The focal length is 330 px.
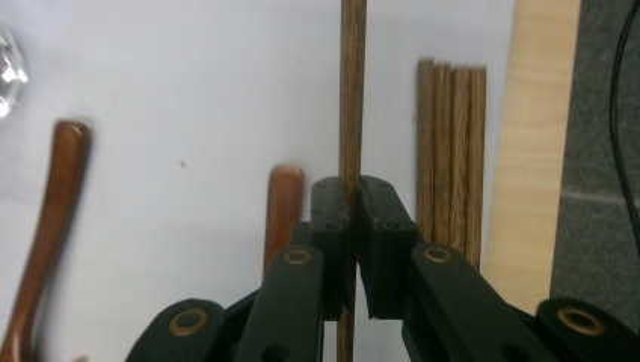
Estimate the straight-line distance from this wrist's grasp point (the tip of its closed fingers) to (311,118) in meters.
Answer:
0.056

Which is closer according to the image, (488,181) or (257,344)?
(257,344)

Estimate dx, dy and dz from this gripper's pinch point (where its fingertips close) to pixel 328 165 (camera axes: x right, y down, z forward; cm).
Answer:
(-0.5, -1.4, 3.9)

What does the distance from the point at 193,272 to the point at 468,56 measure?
16.1 cm

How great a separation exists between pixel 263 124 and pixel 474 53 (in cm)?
10.2

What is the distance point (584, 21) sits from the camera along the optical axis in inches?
30.75

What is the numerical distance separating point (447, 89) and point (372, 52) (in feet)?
0.127

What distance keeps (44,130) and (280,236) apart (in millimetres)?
131

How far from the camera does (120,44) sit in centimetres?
16.2

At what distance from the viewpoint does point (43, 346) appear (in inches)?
6.19

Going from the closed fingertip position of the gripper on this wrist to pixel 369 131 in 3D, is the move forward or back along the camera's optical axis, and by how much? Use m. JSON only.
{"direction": "forward", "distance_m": 0.038}

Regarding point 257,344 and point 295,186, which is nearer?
point 257,344

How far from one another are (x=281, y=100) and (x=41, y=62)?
4.91 inches

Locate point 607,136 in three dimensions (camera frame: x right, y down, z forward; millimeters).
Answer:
(675, -106, 764)

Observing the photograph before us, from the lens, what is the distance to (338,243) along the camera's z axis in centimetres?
7.5

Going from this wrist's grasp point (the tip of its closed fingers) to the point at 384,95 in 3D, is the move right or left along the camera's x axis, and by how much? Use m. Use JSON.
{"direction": "right", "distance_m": 0.021}

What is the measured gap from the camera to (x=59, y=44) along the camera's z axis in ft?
0.538

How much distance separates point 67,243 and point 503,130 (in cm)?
22.1

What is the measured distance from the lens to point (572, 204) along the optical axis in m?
0.757

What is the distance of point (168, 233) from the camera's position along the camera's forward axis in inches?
6.10

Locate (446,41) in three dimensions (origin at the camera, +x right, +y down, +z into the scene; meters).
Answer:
(0.058, -0.065, 0.150)

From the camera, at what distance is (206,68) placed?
158 millimetres

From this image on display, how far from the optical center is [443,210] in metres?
0.139

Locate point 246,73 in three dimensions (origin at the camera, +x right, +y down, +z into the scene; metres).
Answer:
(-0.035, -0.052, 0.157)

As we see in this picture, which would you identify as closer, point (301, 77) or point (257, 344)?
point (257, 344)
